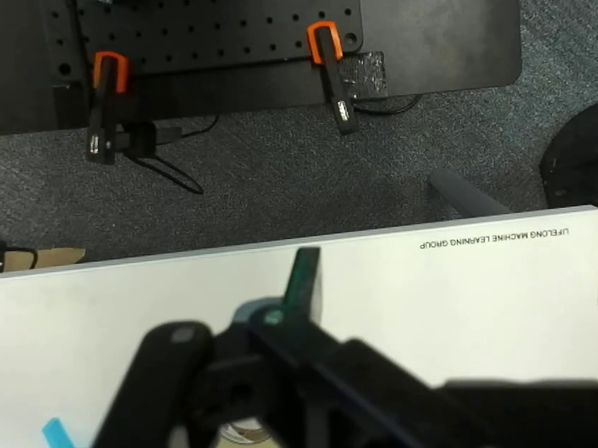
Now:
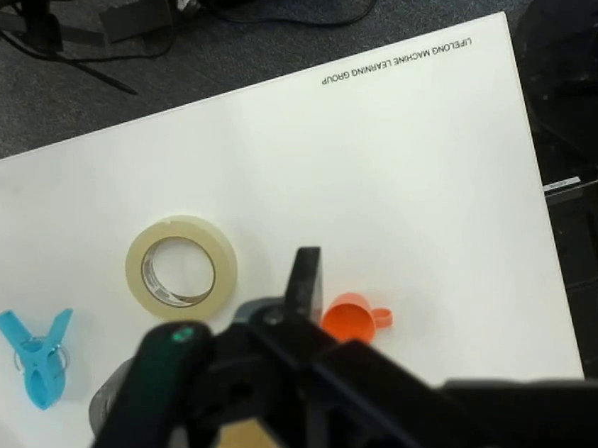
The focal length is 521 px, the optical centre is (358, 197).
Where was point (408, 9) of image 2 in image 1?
[449, 109]
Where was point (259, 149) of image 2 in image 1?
[346, 297]
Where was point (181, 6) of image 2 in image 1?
hidden
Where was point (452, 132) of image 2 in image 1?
[533, 309]
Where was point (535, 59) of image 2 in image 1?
[563, 176]
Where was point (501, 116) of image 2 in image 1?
[582, 301]
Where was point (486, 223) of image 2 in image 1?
hidden
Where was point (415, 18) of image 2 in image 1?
[454, 119]
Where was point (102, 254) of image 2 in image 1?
hidden
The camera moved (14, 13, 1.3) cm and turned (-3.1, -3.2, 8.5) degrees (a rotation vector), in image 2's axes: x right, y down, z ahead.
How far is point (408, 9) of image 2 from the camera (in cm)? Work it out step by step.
In image 1: (449, 109)
Lens distortion: small
Corrected for the turn = (449, 109) rotated by (3.1, 3.2, -8.5) degrees = (464, 64)
Shift in x = 464 - 408 = 56 px
Pixels from centre = 464 - 358 = 106 px
Depth = (focal length * move right - pixels from centre * move ahead) / shift = (521 * 14 - 106 * 1.3) / 56 = (7294 - 137.8) / 56 = 7156.2 / 56 = 127.8 cm
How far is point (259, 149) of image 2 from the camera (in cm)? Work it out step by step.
In image 1: (346, 297)
Lens distortion: small
Corrected for the turn = (346, 297) rotated by (3.1, 3.2, -8.5) degrees = (388, 267)
Shift in x = 388 - 259 = 129 px
Pixels from centre = 388 - 358 = 30 px
Depth = (focal length * move right - pixels from centre * move ahead) / shift = (521 * 14 - 30 * 1.3) / 129 = (7294 - 39) / 129 = 7255 / 129 = 56.2 cm
